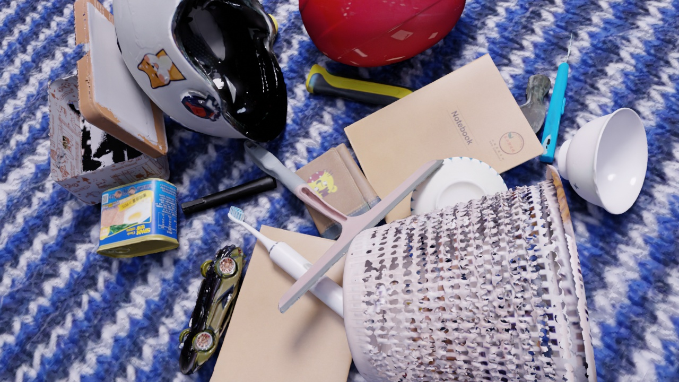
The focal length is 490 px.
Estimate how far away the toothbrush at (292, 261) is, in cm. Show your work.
Edges: (228, 210), (343, 303)
Real size across the view ≈ 17.1 cm
Size in pixels = √((343 - 228)² + (303 - 210)²) = 148 px
Depth = focal length × real size / size in pixels = 490 × 17.1 / 148 = 56.6 cm
